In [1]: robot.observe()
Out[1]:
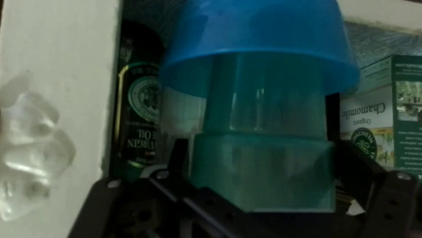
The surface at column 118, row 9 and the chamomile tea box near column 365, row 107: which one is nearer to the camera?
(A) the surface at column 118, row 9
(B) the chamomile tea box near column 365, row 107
(A)
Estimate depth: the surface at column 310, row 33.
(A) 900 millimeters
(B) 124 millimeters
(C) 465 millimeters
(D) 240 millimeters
(B)
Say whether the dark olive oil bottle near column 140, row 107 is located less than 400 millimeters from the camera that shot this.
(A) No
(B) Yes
(B)
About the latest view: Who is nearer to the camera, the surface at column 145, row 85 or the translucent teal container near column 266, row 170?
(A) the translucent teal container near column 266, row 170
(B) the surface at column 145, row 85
(A)
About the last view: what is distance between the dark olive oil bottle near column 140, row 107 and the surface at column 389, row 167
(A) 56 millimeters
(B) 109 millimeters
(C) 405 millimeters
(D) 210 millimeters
(D)
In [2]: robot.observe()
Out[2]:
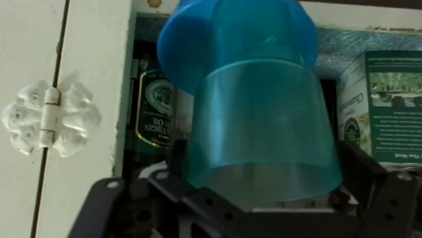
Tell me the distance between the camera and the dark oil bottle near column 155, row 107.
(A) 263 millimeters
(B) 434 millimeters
(A)
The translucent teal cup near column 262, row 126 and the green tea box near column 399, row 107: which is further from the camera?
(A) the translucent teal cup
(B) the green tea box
(B)
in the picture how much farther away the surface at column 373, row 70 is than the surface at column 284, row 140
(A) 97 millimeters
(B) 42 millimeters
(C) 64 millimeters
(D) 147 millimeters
(D)
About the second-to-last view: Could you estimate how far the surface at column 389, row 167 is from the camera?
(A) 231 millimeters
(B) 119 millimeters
(A)
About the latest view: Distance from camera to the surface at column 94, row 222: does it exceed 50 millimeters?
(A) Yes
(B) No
(A)
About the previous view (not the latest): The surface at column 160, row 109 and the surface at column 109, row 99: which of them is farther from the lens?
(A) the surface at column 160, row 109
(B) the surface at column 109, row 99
(A)
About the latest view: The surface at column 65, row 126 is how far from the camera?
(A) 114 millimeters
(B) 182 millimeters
(B)
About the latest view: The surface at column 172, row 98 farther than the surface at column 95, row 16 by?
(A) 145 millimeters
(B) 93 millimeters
(B)
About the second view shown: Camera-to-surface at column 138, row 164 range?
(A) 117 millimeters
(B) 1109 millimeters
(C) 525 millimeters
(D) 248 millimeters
(D)
